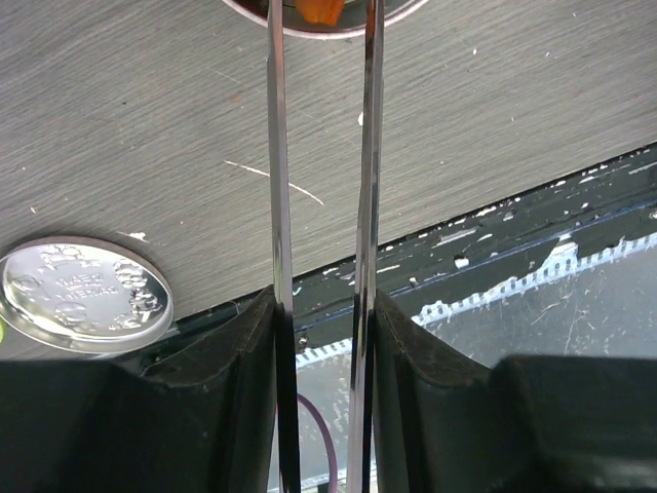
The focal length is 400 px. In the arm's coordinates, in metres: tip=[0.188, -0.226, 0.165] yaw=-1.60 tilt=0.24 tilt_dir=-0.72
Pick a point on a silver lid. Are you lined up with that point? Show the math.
Silver lid: at (80, 295)
Spot straight below the gripper: (291, 125)
Gap right in the picture ≈ -0.184 m
Gap up in the picture ≈ -0.141 m
Picture right, in the arm's axes = (cos(yaw), sin(yaw)) = (cos(-1.60), sin(-1.60)) = (-0.029, -1.000)
Picture up, in the arm's axes = (-sin(yaw), cos(yaw)) = (1.000, -0.029)
Move = gap right × picture right + gap up × picture up = -0.184 × (-0.029, -1.000) + (-0.141) × (1.000, -0.029) = (-0.136, 0.188) m
Target = tip + move = (0.188, -0.226) + (-0.136, 0.188) = (0.052, -0.038) m
Length of the move = √((-0.136)² + 0.188²) = 0.232 m
Lined up (within 0.02 m)? 0.232 ≥ 0.02, so no
